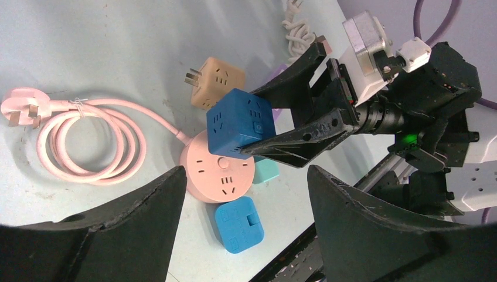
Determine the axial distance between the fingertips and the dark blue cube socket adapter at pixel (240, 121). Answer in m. 0.106 metres
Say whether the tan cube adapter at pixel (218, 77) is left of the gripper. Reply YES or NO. YES
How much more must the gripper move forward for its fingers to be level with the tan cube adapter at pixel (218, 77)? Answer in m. 0.198 metres
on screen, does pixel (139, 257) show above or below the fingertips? Below
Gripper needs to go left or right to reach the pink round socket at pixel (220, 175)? Left
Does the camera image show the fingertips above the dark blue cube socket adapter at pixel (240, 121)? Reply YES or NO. NO
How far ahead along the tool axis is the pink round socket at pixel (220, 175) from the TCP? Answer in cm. 9.4 centimetres
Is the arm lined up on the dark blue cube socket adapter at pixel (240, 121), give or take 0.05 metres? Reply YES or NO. NO
